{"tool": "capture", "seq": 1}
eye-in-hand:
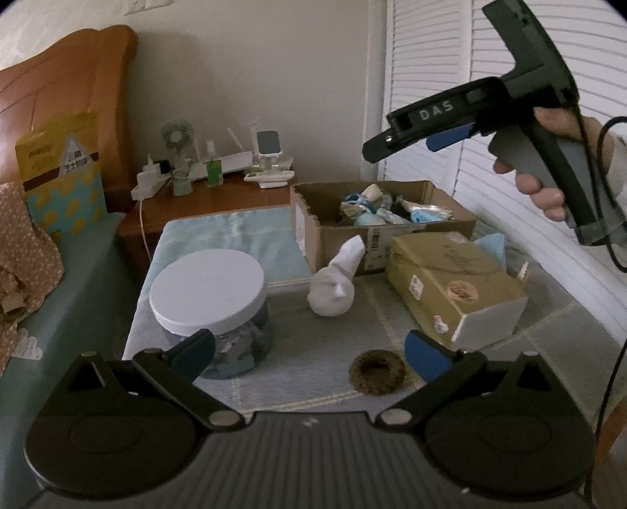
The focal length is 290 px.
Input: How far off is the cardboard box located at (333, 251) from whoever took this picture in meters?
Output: 0.314
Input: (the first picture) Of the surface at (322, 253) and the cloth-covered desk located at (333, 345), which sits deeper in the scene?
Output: surface at (322, 253)
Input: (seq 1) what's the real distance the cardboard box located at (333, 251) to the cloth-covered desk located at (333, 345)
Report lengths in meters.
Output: 0.103
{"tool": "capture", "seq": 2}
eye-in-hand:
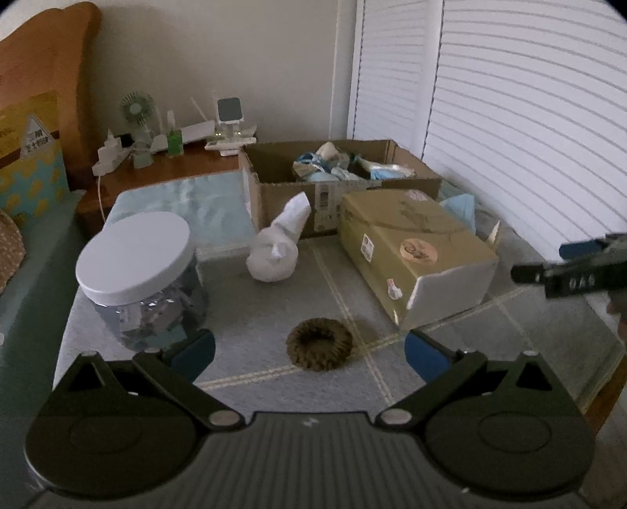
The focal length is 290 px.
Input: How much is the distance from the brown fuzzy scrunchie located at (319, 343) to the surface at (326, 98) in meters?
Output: 0.955
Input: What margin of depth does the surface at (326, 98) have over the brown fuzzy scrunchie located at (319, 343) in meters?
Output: 0.706
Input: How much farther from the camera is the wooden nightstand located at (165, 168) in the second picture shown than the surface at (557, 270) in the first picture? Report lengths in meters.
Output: 0.296
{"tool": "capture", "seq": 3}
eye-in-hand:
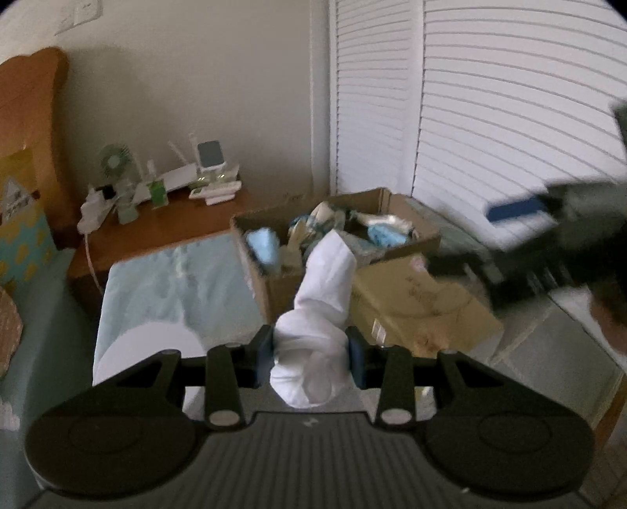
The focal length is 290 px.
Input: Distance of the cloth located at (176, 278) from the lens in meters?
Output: 0.371
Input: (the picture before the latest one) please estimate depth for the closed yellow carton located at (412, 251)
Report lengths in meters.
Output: 0.205
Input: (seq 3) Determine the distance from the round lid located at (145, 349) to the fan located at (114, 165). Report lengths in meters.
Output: 0.603
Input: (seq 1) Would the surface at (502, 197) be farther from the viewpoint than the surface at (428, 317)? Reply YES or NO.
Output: YES.
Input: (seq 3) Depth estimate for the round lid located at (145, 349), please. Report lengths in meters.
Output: 0.195
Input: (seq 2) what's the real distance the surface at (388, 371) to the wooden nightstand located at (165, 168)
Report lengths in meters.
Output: 0.681
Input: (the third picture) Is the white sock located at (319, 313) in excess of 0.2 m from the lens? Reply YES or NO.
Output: NO.
